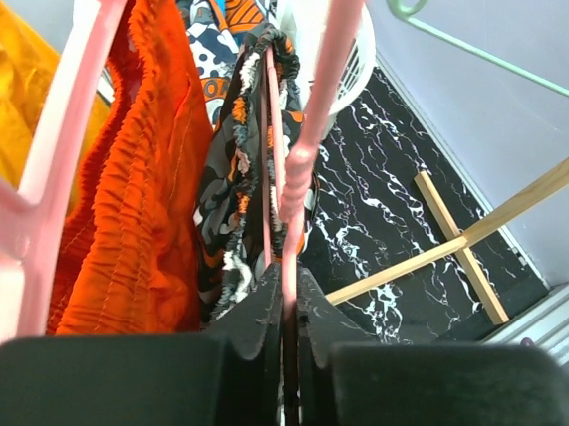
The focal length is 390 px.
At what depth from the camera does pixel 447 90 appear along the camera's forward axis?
2.301ft

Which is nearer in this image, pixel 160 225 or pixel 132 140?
pixel 132 140

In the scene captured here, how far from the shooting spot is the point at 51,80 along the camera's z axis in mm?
276

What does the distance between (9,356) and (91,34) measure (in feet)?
0.457

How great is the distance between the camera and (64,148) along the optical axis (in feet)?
0.394

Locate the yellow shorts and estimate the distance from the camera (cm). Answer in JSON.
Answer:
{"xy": [7, 83], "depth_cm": 22.3}

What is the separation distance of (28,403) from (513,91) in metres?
0.710

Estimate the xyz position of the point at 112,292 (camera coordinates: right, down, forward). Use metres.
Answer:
(-0.066, 0.031, 0.150)

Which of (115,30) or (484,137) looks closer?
(115,30)

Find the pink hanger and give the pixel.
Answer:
[316,83]

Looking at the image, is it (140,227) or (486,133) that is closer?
(140,227)

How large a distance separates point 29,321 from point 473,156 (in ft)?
2.433

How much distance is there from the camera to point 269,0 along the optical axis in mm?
673

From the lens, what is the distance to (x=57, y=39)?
644 millimetres

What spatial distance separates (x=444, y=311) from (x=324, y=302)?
1.804 feet

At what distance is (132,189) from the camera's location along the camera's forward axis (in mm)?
163

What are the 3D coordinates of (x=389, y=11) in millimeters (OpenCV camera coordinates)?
(204, -394, 759)

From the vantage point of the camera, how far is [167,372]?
3.4cm

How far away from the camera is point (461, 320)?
1.912ft

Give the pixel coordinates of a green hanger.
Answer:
[475,53]

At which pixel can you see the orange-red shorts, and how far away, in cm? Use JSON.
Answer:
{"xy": [137, 182], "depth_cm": 16.5}
